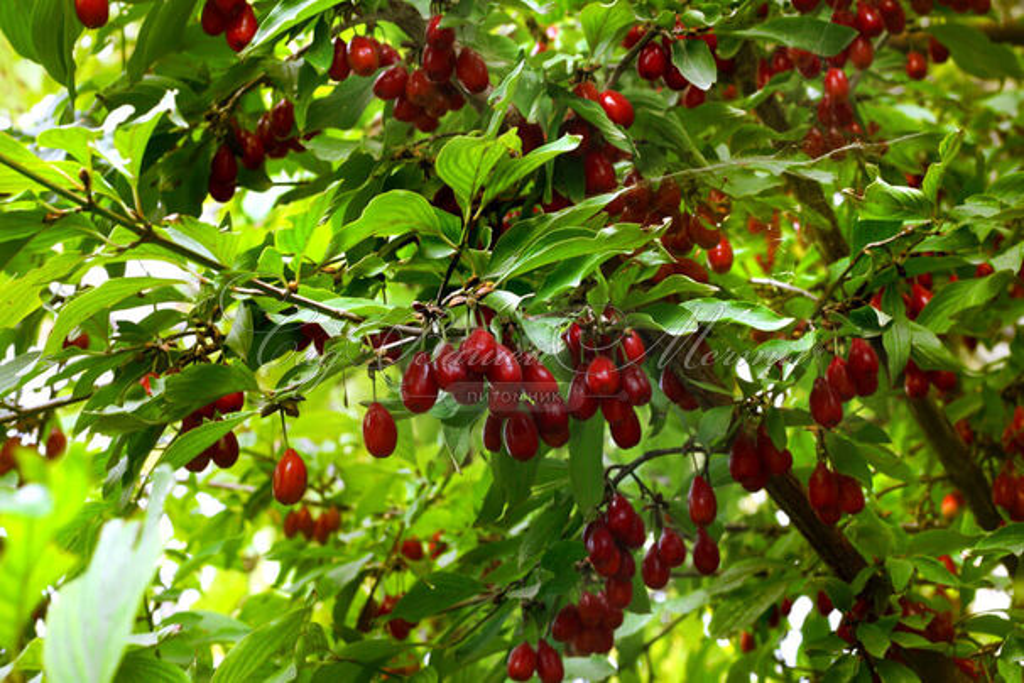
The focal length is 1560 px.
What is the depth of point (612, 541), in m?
0.621
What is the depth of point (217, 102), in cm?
65.2
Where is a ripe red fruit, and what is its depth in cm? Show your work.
Position in the image: (419, 384)
Edges: (418, 411), (421, 352)
Apparent size = √((421 − 418)² + (411 − 352)²) = 59 px
Real size ≈ 2.1 cm
Distance = focal length × real size ÷ apparent size = 1560 × 2.1 ÷ 59 = 55.5 cm
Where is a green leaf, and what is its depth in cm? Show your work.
Position in the image: (803, 34)
Edges: (724, 31), (854, 38)
Apparent size = √((854 − 724)² + (38 − 31)²) = 130 px
Real size ≈ 5.4 cm
Distance = focal length × real size ÷ apparent size = 1560 × 5.4 ÷ 130 = 64.8 cm
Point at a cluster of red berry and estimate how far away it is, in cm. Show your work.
Position in the image: (252, 147)
Edges: (208, 188), (294, 112)
Apparent size = √((294 − 208)² + (188 − 112)²) = 115 px
Real size ≈ 4.9 cm
Distance = focal length × real size ÷ apparent size = 1560 × 4.9 ÷ 115 = 66.5 cm
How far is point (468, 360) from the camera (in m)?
0.525
